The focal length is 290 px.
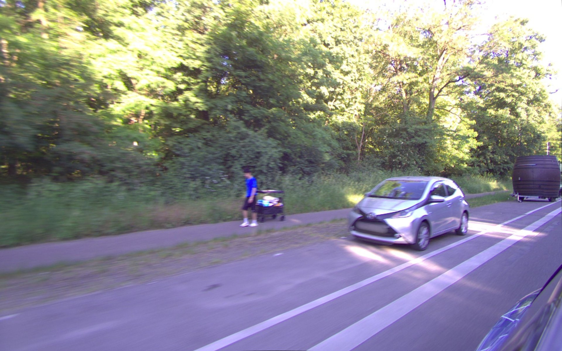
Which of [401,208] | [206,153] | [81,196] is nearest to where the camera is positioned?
[401,208]

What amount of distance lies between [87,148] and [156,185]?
2063 mm

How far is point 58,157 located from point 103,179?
5.58 feet

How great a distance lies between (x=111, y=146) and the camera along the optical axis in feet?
30.0

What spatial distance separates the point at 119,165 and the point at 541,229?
12.1 meters

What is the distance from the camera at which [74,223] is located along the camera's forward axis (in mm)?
6864

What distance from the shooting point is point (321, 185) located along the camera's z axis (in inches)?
529

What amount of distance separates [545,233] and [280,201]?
22.9 feet

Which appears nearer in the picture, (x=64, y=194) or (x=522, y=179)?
(x=64, y=194)

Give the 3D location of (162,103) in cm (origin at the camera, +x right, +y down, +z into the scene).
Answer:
(-456, -261, 1150)

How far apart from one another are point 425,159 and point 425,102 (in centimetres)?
586

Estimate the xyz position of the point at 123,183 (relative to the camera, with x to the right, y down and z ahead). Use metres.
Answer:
(-4.87, 0.36, 9.20)

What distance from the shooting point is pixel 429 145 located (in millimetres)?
25213

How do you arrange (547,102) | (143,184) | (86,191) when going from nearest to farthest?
(86,191) < (143,184) < (547,102)

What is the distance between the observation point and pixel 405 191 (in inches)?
268

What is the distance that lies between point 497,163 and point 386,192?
37.8m

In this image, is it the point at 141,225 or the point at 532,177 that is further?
the point at 532,177

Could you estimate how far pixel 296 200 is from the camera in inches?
456

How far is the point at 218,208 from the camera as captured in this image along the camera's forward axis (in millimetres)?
9423

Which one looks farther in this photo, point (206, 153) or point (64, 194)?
point (206, 153)

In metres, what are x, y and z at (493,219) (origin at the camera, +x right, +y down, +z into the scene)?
(7.12, 1.51, 9.56)

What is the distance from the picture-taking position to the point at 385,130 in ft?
84.2

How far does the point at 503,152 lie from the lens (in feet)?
116
